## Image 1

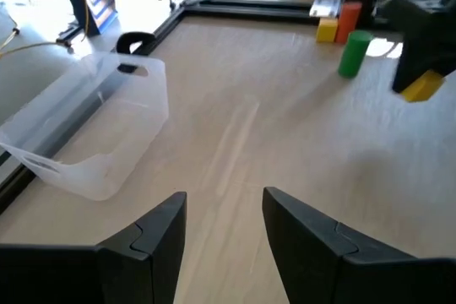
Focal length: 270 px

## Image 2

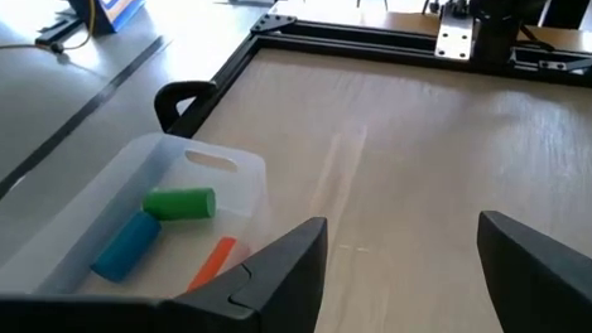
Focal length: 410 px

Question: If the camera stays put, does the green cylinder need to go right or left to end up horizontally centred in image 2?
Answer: Right.

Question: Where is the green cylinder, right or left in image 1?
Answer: Right.

